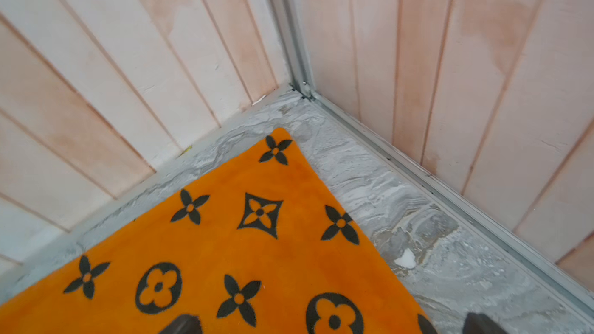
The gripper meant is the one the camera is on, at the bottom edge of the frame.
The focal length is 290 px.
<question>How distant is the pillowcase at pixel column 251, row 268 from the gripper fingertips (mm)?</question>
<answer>245mm</answer>
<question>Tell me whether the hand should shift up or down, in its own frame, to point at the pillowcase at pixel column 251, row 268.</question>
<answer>down</answer>
